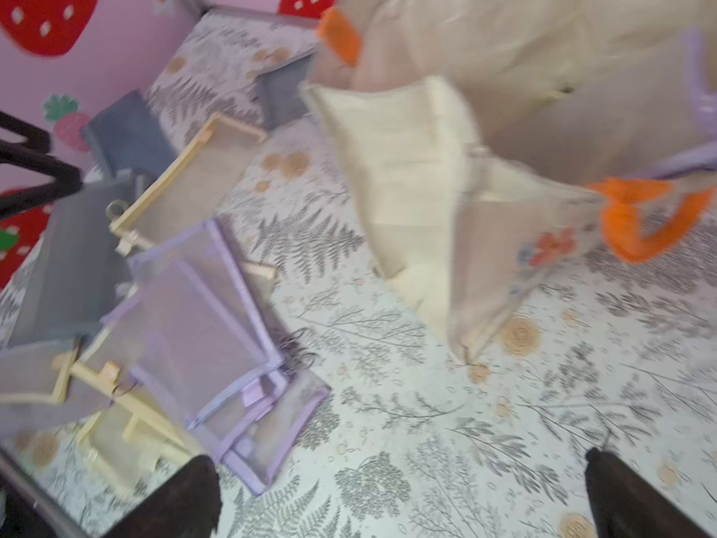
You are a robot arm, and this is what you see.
Less than 120 centimetres from the camera: is that where the point at (241,235) is?
Answer:
Yes
How much distance separates the camera from the point at (19,107)? (in centimetres) Leave out the unit.
Answer:
64.0
The point at (67,101) is it farther from camera than the point at (618,26)?
Answer:
Yes
